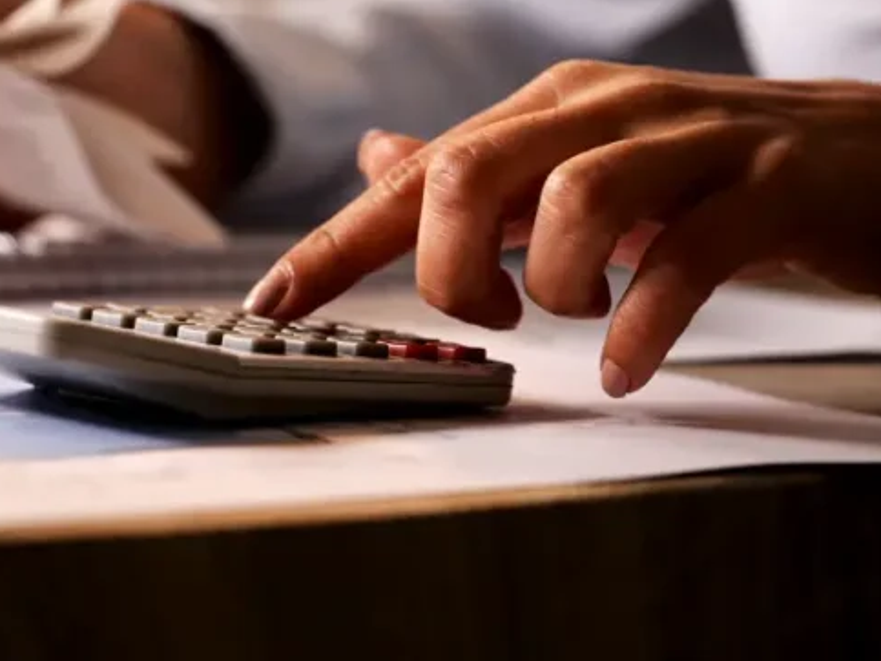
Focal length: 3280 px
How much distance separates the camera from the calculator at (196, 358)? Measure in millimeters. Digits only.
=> 675
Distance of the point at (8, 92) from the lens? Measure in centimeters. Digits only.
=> 93.8
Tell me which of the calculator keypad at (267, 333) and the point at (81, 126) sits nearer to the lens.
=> calculator keypad at (267, 333)
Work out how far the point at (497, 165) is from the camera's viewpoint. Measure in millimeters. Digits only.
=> 733
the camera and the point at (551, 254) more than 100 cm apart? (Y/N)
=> N
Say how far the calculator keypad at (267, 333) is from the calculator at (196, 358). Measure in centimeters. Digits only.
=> 3.1
